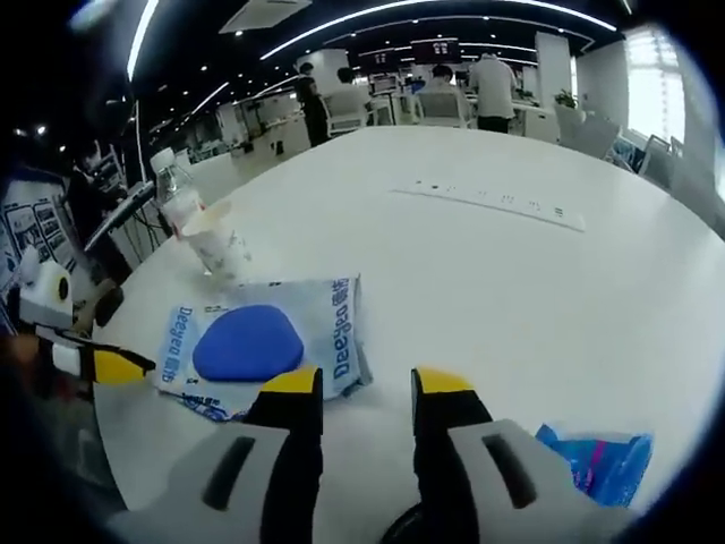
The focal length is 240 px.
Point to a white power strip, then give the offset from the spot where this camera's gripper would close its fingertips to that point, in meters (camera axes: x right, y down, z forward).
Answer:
(499, 204), offset (0.173, -0.144, 0.163)

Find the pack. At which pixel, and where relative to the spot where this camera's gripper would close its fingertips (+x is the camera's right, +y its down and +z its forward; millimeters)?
(346, 329), offset (-26, -13, 33)

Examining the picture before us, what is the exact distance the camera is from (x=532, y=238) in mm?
228

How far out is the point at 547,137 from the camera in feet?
5.928

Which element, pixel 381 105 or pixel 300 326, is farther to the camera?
pixel 381 105

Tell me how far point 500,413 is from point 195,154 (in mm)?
6800

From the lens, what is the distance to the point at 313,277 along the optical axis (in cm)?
23.9

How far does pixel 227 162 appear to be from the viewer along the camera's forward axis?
1.599 m

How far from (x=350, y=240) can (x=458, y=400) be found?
0.730ft

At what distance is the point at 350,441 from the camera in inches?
4.70

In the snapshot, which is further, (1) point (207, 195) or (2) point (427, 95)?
(2) point (427, 95)

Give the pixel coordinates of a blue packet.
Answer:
(594,458)

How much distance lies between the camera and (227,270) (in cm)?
22.7

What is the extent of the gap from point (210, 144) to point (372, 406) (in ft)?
22.342

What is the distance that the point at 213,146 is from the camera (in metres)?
4.646

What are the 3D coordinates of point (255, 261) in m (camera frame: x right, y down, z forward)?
(-0.142, -0.008, 0.281)

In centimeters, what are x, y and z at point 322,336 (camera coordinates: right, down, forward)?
(-3.3, 5.1, 17.1)

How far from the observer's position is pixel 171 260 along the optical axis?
0.342 metres

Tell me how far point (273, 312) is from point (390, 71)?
3.784 metres

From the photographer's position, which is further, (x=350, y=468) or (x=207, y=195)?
(x=207, y=195)
